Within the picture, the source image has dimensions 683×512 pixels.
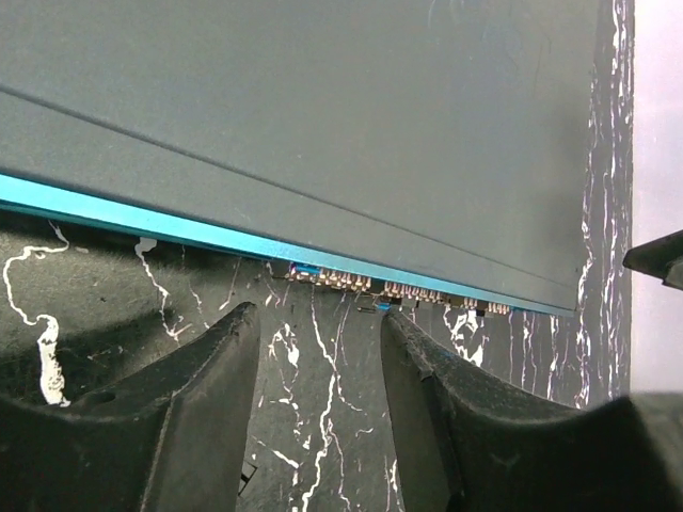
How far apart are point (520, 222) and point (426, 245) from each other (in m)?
0.100

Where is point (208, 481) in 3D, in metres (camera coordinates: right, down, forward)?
(-0.025, 0.043, 0.085)

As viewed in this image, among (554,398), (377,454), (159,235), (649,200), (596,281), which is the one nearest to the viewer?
(159,235)

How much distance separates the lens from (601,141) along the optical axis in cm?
55.4

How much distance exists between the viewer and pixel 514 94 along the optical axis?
10.18 inches

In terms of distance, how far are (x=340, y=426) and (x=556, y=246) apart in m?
0.192

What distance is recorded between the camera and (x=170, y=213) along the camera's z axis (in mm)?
110

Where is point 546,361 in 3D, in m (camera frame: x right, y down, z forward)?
(0.190, 0.097, 0.430)

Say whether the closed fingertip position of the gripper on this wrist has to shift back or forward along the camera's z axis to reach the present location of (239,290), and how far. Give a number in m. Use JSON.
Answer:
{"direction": "forward", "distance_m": 0.028}

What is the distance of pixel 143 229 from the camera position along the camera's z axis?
4.19 inches

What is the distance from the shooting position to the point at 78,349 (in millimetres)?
134

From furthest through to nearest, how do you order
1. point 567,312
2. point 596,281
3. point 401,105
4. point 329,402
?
point 596,281, point 567,312, point 329,402, point 401,105

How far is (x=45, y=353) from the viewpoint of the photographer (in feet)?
0.419

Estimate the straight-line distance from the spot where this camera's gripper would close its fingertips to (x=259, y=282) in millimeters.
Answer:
44

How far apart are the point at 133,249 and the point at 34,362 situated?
0.043 metres

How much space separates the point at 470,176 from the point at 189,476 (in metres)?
0.186

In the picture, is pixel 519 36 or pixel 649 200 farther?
pixel 649 200

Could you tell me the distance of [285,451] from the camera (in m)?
0.196

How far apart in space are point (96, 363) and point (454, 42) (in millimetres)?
193

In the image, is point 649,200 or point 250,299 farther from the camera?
point 649,200

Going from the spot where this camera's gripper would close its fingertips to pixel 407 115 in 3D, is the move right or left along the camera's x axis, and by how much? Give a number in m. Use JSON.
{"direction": "right", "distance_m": 0.033}

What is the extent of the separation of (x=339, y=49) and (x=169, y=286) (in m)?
0.098

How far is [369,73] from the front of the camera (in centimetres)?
16.5

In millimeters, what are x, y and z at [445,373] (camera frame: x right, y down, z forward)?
(20, 23, 89)

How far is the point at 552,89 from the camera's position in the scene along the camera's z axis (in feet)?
0.991

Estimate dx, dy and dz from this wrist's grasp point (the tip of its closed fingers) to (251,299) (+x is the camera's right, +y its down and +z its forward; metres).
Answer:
(-0.028, -0.002, 0.032)

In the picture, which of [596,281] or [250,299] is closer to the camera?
[250,299]
